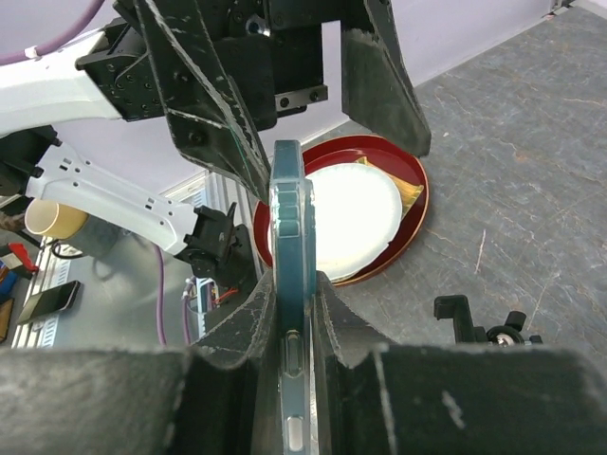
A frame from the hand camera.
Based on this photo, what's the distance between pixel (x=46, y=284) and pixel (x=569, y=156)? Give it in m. Roughly 1.048 metres in a straight line.
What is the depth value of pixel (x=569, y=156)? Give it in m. Approximately 0.519 metres.
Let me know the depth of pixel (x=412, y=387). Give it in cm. Roughly 3.2 centimetres from the viewpoint.
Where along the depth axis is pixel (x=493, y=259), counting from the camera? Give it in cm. The camera is 48.4 centimetres from pixel (x=493, y=259).
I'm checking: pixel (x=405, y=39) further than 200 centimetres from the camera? No
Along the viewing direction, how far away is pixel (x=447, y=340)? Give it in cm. It's 45.4 centimetres away.
